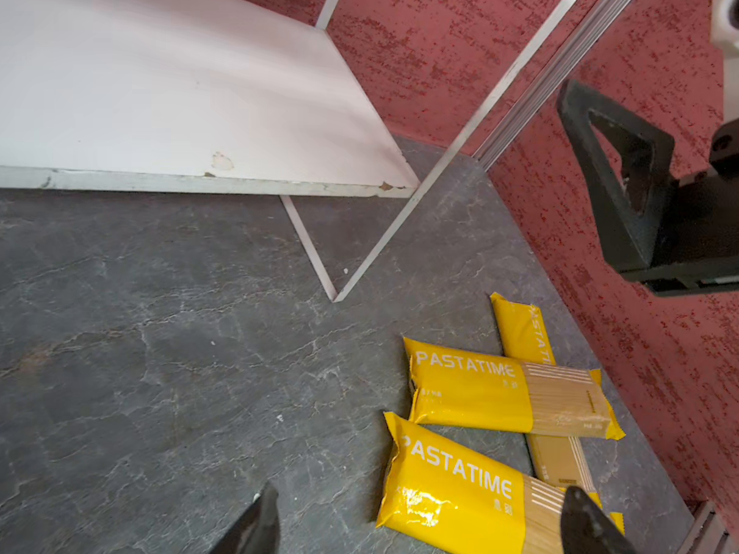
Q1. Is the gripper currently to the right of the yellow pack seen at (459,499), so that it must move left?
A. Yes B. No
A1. B

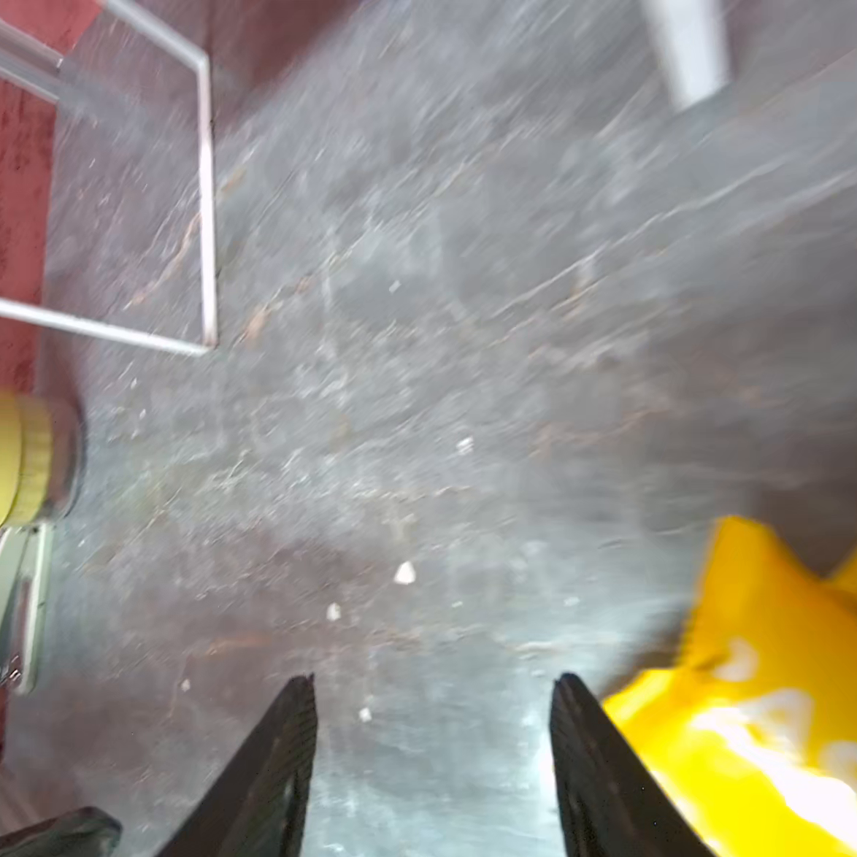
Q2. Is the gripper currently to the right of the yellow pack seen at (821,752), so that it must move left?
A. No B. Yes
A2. A

